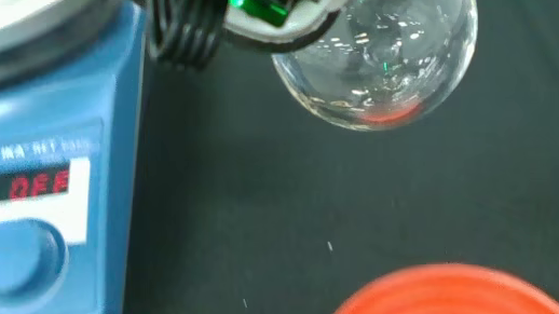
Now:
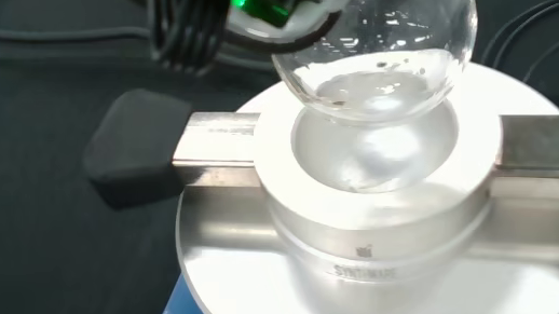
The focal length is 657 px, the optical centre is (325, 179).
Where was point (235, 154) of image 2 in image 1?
out of view
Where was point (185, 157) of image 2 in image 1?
out of view
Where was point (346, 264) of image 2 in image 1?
out of view
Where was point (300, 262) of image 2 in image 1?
out of view
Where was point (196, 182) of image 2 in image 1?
out of view
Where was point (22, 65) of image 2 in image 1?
out of view
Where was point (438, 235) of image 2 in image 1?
out of view
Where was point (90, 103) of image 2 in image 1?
out of view
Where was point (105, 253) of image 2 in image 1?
out of view
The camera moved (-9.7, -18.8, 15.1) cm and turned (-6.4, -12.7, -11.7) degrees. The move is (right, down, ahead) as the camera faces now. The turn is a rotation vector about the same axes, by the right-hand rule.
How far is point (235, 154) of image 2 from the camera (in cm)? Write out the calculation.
Match in image 1: out of view, so can't triangulate
Depth by eye ≈ 21.6 cm
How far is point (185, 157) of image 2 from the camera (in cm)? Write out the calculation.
Match in image 1: out of view, so can't triangulate
Depth by eye ≈ 21.9 cm
